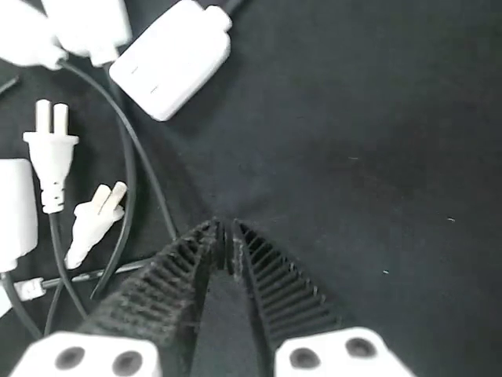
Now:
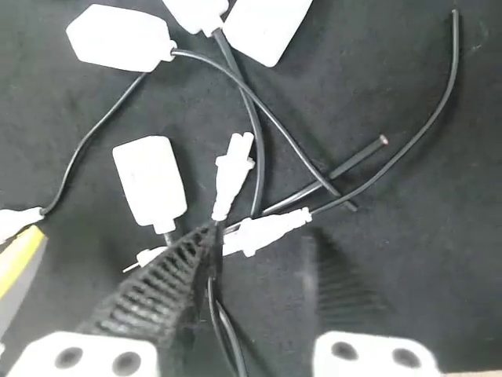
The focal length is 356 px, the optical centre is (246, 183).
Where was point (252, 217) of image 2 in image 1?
[108, 270]
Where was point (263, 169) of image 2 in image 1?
[131, 220]
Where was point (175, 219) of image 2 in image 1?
[16, 253]
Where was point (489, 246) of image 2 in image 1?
hidden
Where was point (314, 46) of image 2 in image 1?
[212, 112]
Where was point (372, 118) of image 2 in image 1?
[252, 200]
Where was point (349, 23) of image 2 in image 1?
[251, 101]
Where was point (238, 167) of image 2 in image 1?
[101, 217]
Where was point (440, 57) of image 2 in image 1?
[324, 160]
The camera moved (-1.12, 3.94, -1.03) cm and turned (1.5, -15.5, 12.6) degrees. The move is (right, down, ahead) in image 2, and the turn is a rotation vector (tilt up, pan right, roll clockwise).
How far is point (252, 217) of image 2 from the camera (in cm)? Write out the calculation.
Same point in image 1: (108, 270)
Lens distortion: small
Without the rotation = (108, 270) rotated by (-1.5, 15.5, -12.6) degrees = (231, 291)
Disparity in y = 291 - 217 = 74 px
Pixels from centre = 291 - 183 = 108 px
Depth = (focal length × move down - pixels from centre × move ahead) / disparity = (356 × 3.94 - 108 × (-1.03)) / 74 = (1402.64 - (-111.24)) / 74 = 1513.88 / 74 = 20.5 cm
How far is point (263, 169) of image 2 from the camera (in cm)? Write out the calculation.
Same point in image 1: (131, 220)
Lens distortion: small
Without the rotation = (131, 220) rotated by (-1.5, 15.5, -12.6) degrees = (241, 240)
Disparity in y = 240 - 169 = 71 px
Pixels from centre = 240 - 183 = 57 px
Depth = (focal length × move down - pixels from centre × move ahead) / disparity = (356 × 3.94 - 57 × (-1.03)) / 71 = (1402.64 - (-58.71)) / 71 = 1461.35 / 71 = 20.6 cm
